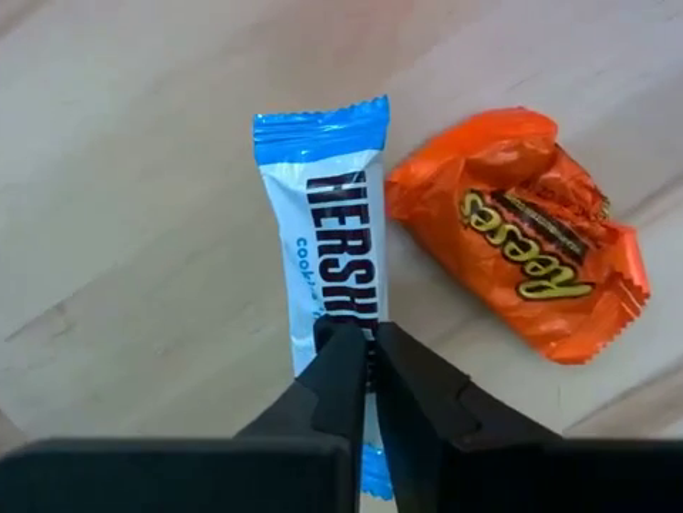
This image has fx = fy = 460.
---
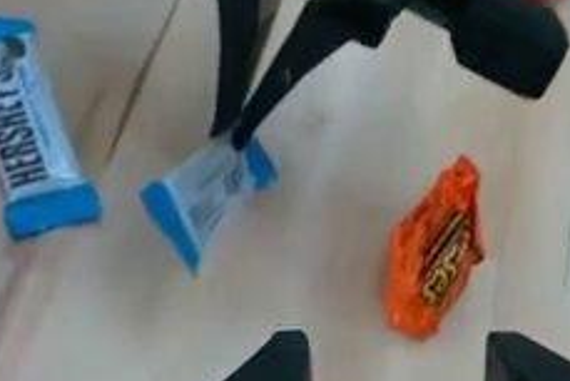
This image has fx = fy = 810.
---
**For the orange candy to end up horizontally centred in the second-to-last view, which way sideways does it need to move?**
left

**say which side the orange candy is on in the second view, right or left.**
right

